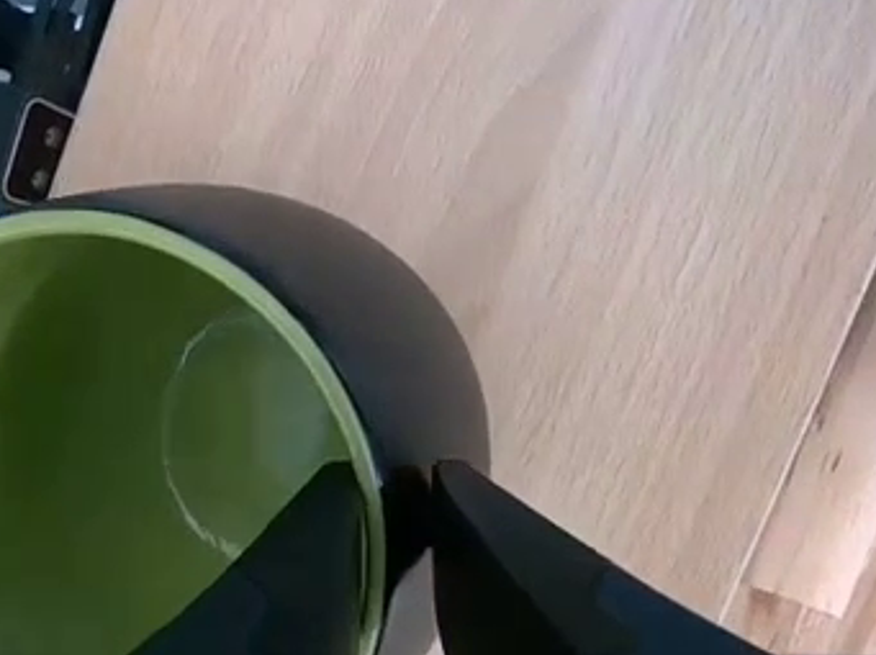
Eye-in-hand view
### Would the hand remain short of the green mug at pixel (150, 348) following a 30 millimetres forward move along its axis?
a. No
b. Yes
b

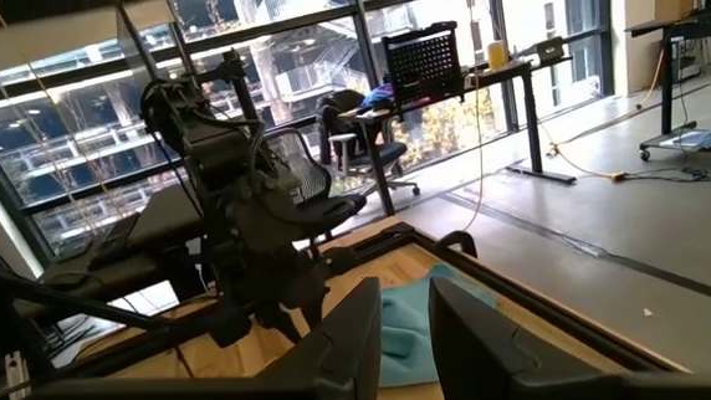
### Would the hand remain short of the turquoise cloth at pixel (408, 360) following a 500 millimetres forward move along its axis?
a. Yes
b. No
b

